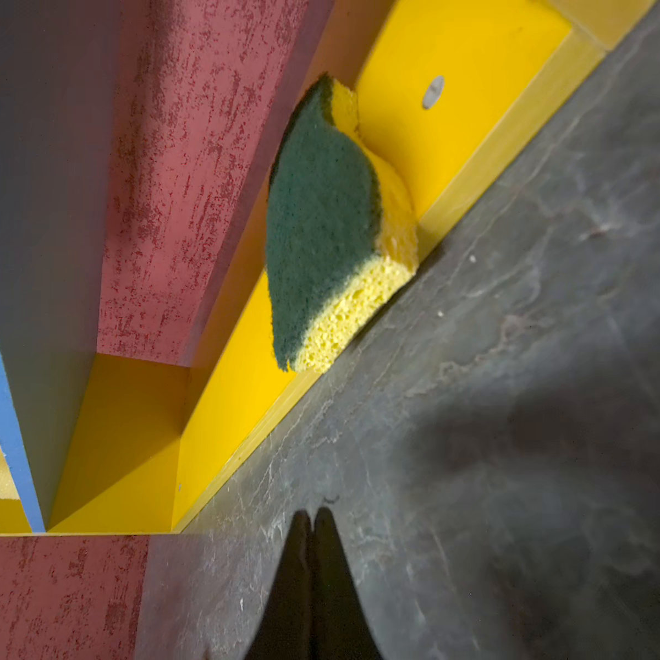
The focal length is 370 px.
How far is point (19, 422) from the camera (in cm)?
18.9
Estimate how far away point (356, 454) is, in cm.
14.5
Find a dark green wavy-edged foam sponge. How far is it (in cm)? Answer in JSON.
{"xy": [340, 223], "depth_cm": 11.7}
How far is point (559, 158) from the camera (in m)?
0.091
